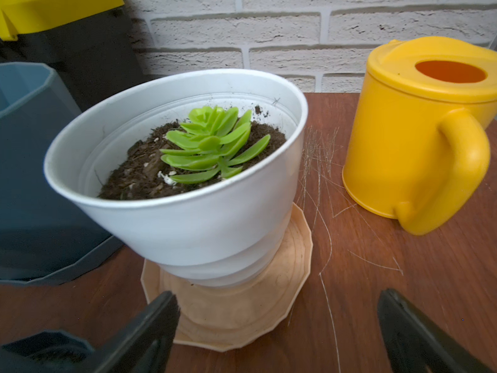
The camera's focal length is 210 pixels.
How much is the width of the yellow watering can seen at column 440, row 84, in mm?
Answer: about 92 mm
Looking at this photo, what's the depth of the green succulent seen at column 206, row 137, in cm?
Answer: about 11 cm
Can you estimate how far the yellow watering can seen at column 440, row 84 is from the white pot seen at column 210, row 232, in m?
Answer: about 0.15 m
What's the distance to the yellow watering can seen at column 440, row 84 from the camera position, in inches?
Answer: about 5 in
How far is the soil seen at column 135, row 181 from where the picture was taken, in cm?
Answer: about 12 cm
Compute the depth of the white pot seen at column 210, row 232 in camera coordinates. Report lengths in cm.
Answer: about 9 cm
